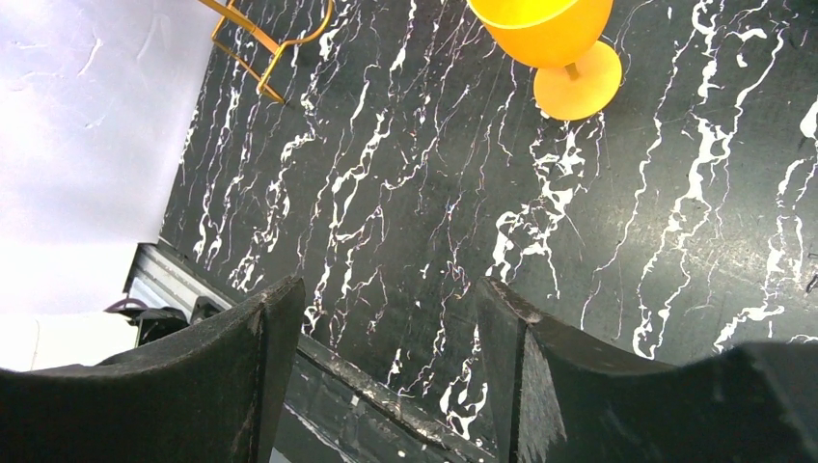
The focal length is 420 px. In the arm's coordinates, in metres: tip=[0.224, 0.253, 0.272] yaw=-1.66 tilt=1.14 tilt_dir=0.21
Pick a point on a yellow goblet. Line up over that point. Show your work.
Yellow goblet: pixel (546, 31)
Going straight down, the gripper lands at: (557, 298)
Offset right in the image ≈ 0.041 m (measured in the arm's xy plane; from this camera angle, the point appears left of the landing spot)
Offset up in the image ≈ 0.145 m
Image right, in the arm's axes = (cos(yaw), sin(yaw)) = (cos(-1.66), sin(-1.66)) = (-0.089, -0.996)
Image up, in the arm's axes = (-sin(yaw), cos(yaw)) = (0.996, -0.089)
Move = offset right × image right + offset up × image up = 0.041 × (-0.089, -0.996) + 0.145 × (0.996, -0.089) = (0.141, -0.054) m
Target = tip + move = (0.224, 0.253) + (0.141, -0.054) = (0.365, 0.199) m
Length of the move = √(0.141² + (-0.054)²) = 0.151 m
Lined up before moving (within 0.02 m)? 0.151 ≥ 0.02, so no
